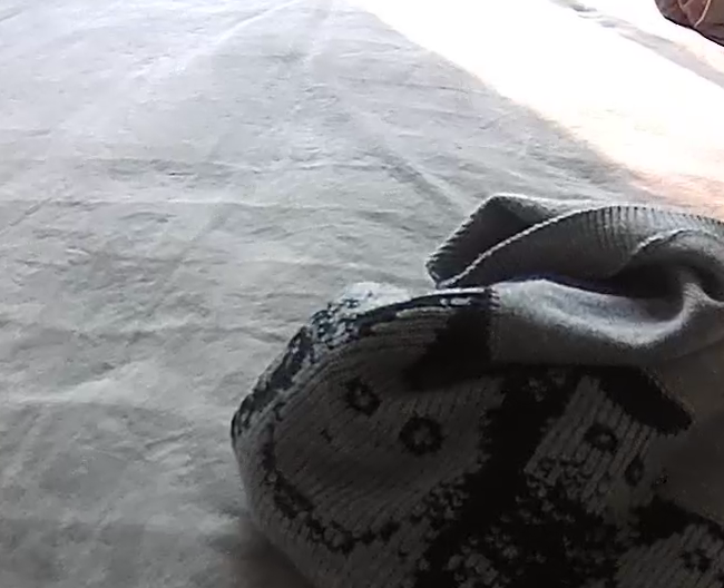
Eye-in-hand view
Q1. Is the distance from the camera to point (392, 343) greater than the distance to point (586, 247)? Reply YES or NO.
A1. NO

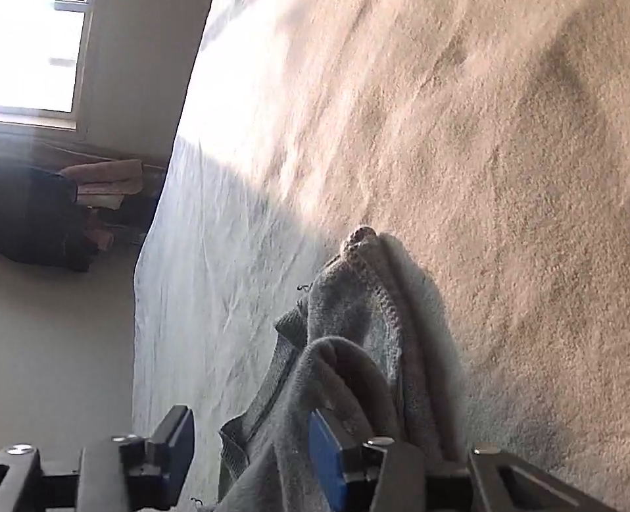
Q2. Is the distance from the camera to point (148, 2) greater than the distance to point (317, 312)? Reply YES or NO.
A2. YES

